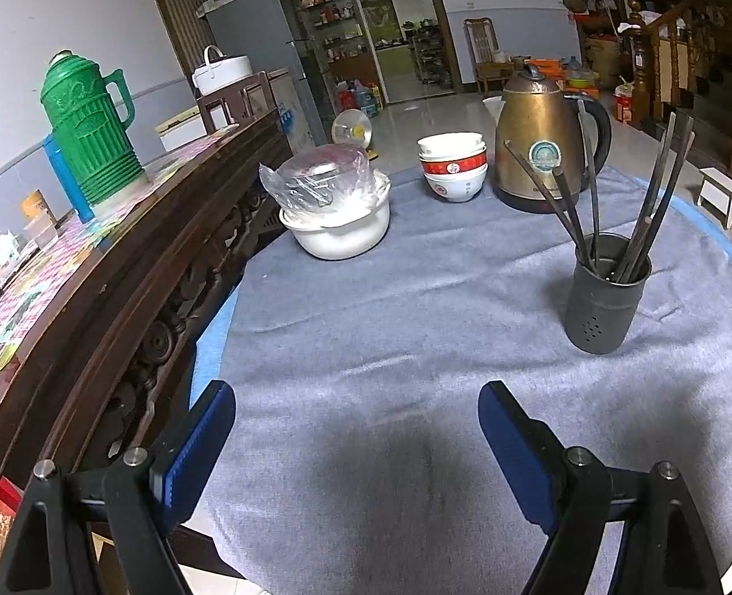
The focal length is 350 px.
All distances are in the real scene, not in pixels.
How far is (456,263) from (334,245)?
0.181 metres

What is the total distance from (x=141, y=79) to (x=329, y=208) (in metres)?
1.973

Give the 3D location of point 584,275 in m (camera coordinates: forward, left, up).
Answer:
(0.274, -0.200, 0.019)

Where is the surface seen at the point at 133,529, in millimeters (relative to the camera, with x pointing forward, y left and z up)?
(48, 47, -48)

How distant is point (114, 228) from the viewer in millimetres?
399

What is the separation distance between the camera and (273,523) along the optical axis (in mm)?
267

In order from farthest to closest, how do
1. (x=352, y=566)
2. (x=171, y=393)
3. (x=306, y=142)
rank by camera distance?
(x=306, y=142) → (x=171, y=393) → (x=352, y=566)

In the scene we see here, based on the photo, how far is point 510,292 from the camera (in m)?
0.408

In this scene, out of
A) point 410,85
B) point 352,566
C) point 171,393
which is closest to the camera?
point 352,566

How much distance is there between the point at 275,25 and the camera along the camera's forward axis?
2076 mm

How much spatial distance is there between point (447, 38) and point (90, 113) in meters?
4.572

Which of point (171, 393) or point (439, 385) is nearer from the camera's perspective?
point (439, 385)

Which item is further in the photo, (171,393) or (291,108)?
(291,108)

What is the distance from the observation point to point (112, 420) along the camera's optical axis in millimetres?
315

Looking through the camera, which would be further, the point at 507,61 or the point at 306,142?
the point at 507,61

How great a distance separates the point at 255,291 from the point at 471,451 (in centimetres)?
40.6

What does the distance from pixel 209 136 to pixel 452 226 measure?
2.207 feet

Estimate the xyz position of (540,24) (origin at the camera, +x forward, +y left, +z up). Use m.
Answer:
(3.076, -2.314, 3.513)

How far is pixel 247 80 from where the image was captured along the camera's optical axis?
1325mm

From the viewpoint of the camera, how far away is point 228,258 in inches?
23.95

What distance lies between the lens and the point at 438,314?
0.415m

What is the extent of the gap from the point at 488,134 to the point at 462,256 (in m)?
2.598

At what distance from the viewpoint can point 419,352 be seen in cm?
38.0
